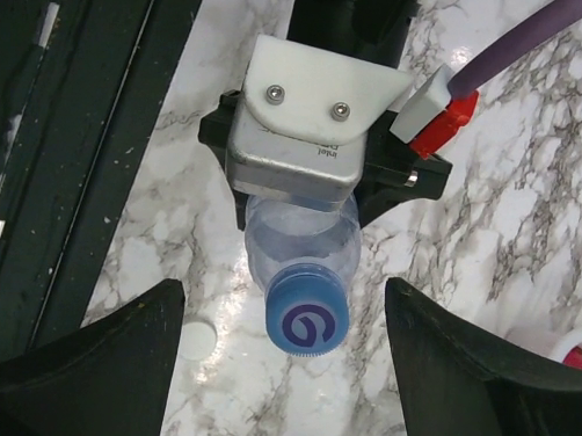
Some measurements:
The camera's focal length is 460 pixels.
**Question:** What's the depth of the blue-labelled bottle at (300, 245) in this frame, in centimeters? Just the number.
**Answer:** 19.1

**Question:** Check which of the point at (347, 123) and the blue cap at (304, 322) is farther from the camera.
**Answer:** blue cap at (304, 322)

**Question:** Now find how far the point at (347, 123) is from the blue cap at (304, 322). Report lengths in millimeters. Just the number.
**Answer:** 73

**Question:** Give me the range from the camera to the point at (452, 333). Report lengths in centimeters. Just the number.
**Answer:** 9.4

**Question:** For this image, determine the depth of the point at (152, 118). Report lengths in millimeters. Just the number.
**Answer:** 400

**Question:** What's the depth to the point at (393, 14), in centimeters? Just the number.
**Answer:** 19.4

